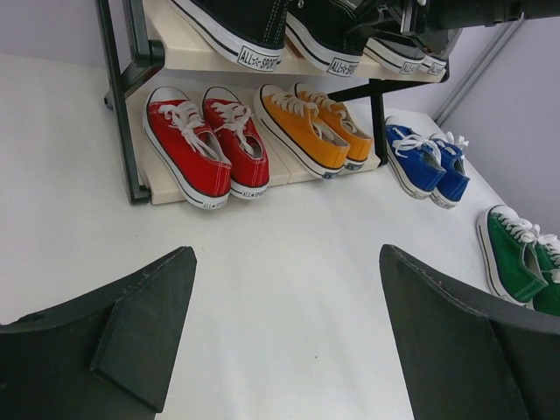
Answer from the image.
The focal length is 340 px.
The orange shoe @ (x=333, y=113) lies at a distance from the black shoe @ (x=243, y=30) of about 0.361 meters.
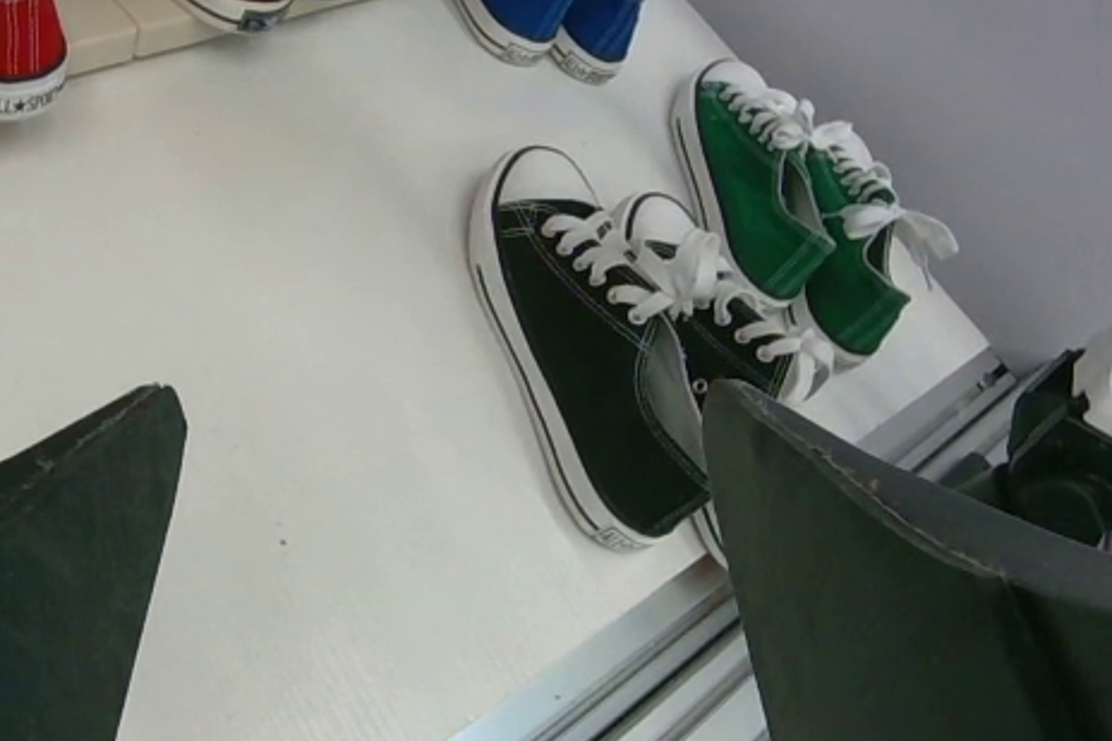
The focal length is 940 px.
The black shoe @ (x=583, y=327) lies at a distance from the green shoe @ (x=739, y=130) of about 0.282 meters.
